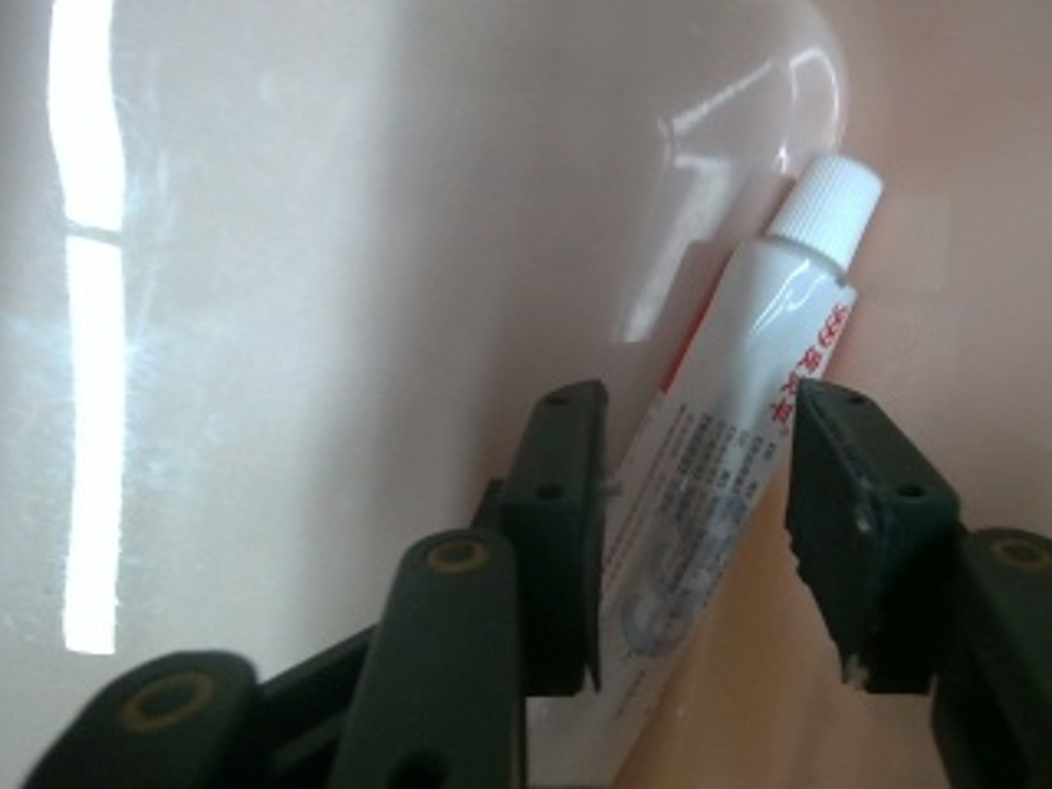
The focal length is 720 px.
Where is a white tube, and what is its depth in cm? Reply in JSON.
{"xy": [711, 438], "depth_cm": 12.0}
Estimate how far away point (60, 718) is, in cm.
10.7
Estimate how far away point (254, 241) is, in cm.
10.4
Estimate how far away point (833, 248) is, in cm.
11.9
